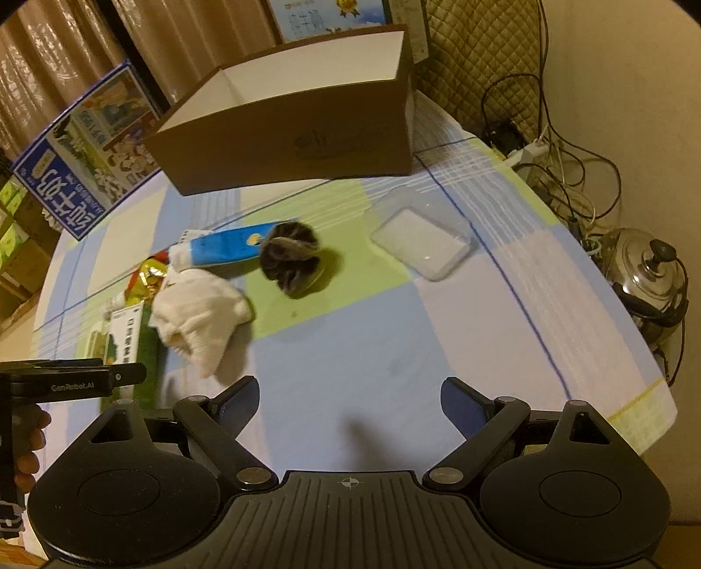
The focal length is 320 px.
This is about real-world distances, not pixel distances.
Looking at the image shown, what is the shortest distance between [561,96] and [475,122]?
0.265 meters

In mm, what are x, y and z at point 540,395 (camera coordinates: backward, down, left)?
(-200, 66, -136)

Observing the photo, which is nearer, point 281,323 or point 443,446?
point 443,446

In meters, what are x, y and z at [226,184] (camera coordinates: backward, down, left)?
(-0.405, -0.161, 0.169)

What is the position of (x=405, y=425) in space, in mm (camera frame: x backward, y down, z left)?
(-216, 85, -38)

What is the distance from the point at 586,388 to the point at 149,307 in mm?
401

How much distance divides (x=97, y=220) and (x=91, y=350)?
0.344 metres

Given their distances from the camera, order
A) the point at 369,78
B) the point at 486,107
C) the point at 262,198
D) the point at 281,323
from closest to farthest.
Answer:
the point at 281,323 → the point at 262,198 → the point at 369,78 → the point at 486,107

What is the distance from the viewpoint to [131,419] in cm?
6.8

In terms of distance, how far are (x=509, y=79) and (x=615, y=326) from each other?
756 millimetres

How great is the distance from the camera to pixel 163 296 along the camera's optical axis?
9.70 inches

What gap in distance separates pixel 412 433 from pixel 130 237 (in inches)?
19.03

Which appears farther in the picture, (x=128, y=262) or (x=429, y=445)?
(x=128, y=262)

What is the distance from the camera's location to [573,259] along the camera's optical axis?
24.6 cm

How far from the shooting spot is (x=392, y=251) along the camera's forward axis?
296 millimetres

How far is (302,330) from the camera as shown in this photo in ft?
0.903

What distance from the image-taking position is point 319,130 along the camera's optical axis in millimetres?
308

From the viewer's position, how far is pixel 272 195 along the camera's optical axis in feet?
1.253

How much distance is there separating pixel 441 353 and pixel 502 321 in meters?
0.055

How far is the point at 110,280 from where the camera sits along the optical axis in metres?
0.389

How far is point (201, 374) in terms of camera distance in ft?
0.802

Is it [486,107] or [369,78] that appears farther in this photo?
[486,107]

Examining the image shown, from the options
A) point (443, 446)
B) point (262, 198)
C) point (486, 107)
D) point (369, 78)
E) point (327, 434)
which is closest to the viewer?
point (443, 446)
